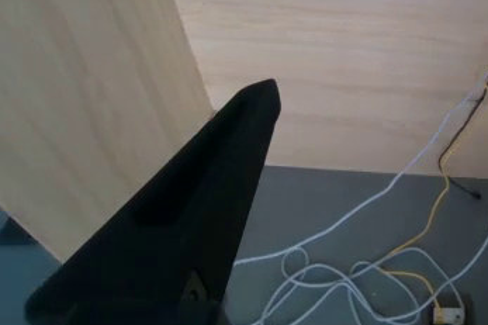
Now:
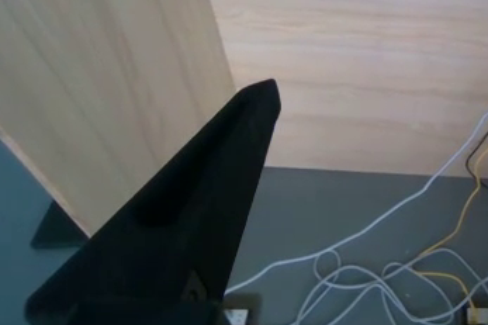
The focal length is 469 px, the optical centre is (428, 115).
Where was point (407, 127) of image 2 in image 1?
[377, 125]
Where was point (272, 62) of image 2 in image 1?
[238, 59]
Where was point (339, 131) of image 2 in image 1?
[309, 129]
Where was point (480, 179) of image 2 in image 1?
[449, 177]
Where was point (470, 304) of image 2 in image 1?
[435, 303]
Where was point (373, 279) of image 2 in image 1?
[340, 277]
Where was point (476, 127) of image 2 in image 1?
[445, 126]
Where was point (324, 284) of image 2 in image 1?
[290, 283]
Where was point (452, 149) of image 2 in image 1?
[419, 147]
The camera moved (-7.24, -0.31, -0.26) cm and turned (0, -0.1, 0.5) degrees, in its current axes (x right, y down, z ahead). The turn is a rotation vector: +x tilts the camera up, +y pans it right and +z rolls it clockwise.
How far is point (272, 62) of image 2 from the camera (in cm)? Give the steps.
Match in image 1: (238, 59)
Lens distortion: small
Without the rotation = (238, 59) rotated by (0, 0.1, -0.5) degrees = (238, 61)
Parallax in x = 238 - 272 = -34 px
Pixels from centre = 238 - 428 = -190 px
Depth = (focal length * move right - pixels from centre * move ahead) / parallax = (469 * (-7.24) - (-190) * (-0.26)) / (-34) = (-3395.56 - 49.4) / (-34) = -3444.96 / (-34) = 101.3 cm
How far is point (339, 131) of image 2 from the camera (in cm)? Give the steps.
Match in image 1: (309, 129)
Lens distortion: small
Without the rotation = (309, 129) rotated by (0, 0.1, -0.5) degrees = (310, 130)
Parallax in x = 310 - 339 = -29 px
Pixels from centre = 310 - 428 = -118 px
Depth = (focal length * move right - pixels from centre * move ahead) / parallax = (469 * (-7.24) - (-118) * (-0.26)) / (-29) = (-3395.56 - 30.68) / (-29) = -3426.24 / (-29) = 118.1 cm
